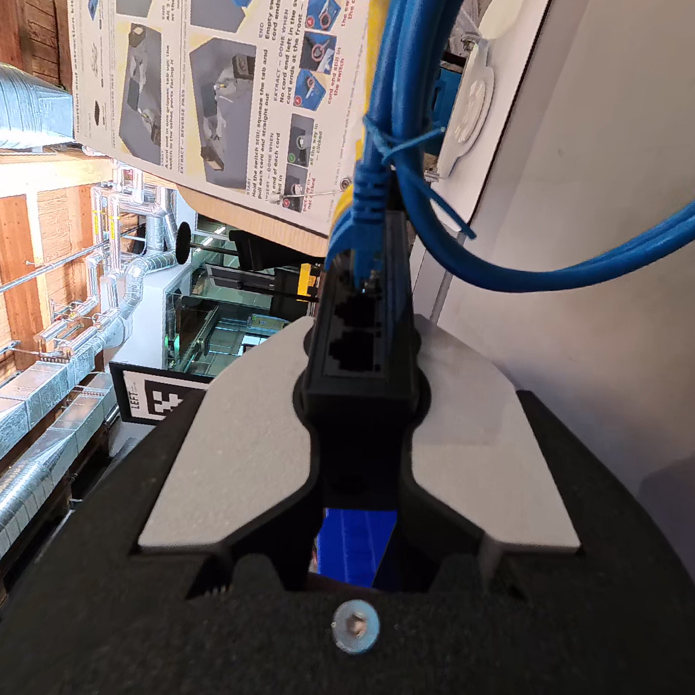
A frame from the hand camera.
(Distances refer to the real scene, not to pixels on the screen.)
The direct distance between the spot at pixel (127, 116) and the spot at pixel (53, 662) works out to 55.5 cm.
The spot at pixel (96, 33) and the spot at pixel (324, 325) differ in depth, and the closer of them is the spot at pixel (324, 325).
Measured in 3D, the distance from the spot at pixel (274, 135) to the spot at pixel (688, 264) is 34.4 cm.
